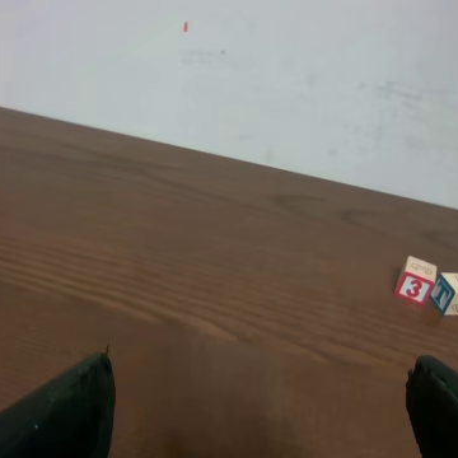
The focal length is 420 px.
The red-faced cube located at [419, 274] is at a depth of 39.1cm.
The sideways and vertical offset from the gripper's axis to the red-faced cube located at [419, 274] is 14.8cm right and 13.7cm down.
